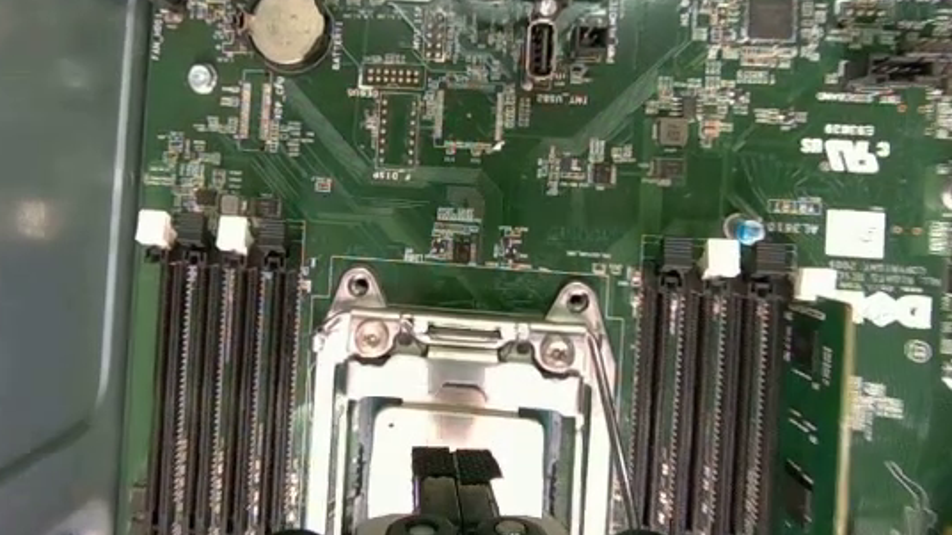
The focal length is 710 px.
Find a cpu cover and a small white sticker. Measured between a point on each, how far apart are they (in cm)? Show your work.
Cpu cover: pixel (444, 361), depth ≈ 17.4 cm
Small white sticker: pixel (856, 231), depth ≈ 17.1 cm
Difference across the image ≈ 10.7 cm
Depth difference = 17.4 − 17.1 = 0.3 cm
Straight-line distance = √(difference across the image² + depth difference²) = √(10.7² + 0.3²) = 10.7 cm
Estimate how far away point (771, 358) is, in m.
0.170
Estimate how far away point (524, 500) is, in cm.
17.0
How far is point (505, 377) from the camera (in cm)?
17.3
